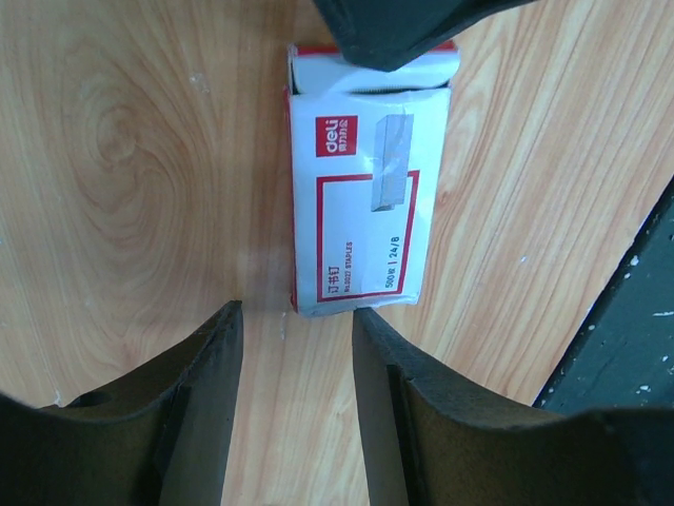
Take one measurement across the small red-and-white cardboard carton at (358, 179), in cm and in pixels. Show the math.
Physical span ≈ 3.9 cm
Opposite edges: (292, 181), (438, 177)
Apparent span = √((438 − 292)² + (181 − 177)²) = 146 px
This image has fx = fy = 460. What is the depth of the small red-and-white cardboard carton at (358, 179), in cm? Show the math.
Depth = focal length × physical span / apparent span = 460 × 3.9 / 146 = 12.3 cm
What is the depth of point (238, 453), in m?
0.199
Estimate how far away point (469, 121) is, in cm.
12.3
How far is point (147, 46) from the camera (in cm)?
10.4
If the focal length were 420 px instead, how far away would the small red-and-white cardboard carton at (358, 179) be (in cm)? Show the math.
Depth = focal length × physical span / apparent span = 420 × 3.9 / 146 = 11.2 cm
